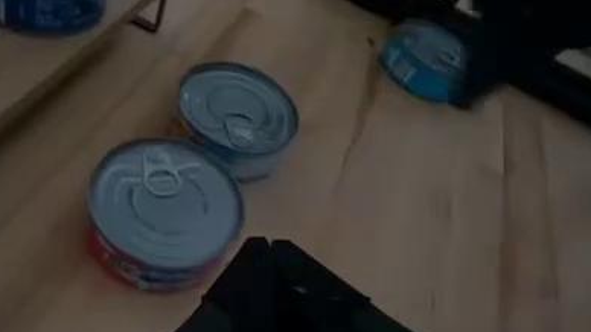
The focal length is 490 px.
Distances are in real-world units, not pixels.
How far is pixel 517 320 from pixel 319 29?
309mm

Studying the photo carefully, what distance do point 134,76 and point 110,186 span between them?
5.12 inches

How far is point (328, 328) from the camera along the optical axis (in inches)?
2.65

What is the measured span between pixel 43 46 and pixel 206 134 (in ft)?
0.361

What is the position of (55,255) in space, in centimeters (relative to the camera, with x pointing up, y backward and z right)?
(-4.7, -24.5, -12.7)

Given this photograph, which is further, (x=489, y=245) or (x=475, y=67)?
(x=489, y=245)

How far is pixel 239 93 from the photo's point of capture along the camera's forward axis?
34.0 centimetres

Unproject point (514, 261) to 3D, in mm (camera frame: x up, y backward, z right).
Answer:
(-72, -390, 162)

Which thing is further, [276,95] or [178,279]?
[276,95]

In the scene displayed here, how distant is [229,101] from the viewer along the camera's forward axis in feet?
1.088

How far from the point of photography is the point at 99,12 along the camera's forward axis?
0.999ft

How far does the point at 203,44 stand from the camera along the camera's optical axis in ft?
1.351

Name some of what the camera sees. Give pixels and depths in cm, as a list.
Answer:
- red-sided tin (165, 212): 25.6 cm
- blue-sided tin (238, 119): 32.4 cm

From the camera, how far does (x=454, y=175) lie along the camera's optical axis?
0.431 metres

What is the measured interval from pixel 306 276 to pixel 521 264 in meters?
0.351

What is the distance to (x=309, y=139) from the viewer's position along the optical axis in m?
0.386

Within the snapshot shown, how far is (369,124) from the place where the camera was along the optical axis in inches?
16.93

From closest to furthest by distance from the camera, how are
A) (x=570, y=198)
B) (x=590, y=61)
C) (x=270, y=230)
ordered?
(x=270, y=230) → (x=570, y=198) → (x=590, y=61)
